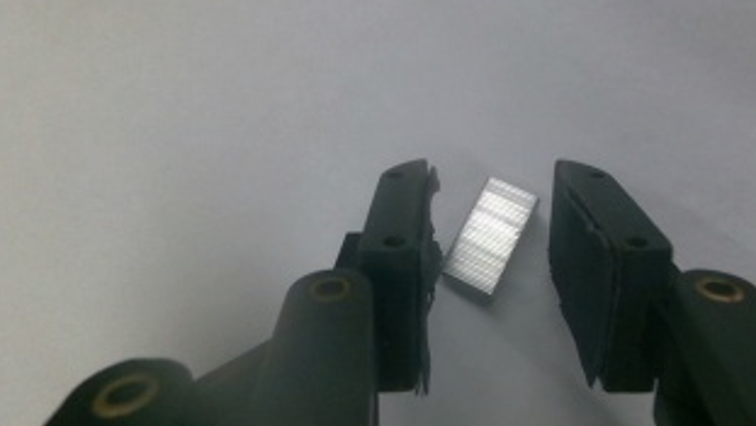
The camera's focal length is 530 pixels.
width of the ribbed silver staple strip? Tell me briefly.
Answer: 12 millimeters
Quick question, how long is the ribbed silver staple strip? Answer in a sentence.
Answer: It comes to about 25 millimeters.
What's the depth to the ribbed silver staple strip? Answer in a sentence.
Answer: Its depth is about 118 millimeters.
